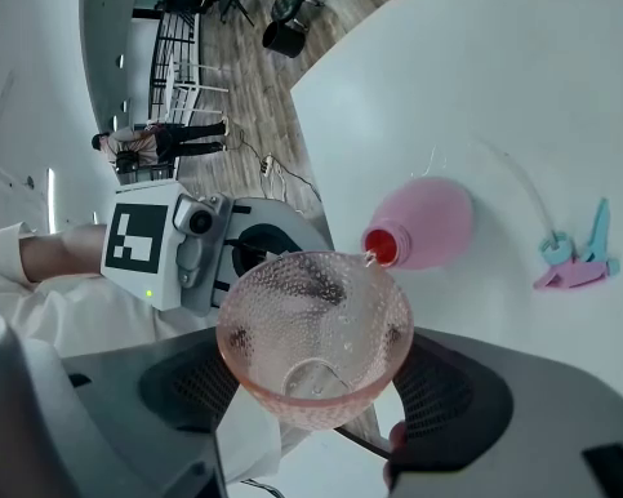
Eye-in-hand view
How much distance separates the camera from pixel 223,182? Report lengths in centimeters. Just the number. 243.7
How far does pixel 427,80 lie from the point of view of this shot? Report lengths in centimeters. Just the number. 15.9
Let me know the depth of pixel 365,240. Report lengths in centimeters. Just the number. 11.1
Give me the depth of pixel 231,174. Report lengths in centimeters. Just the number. 222.4
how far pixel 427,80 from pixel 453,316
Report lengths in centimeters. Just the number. 29.7
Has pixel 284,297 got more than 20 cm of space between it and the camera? no
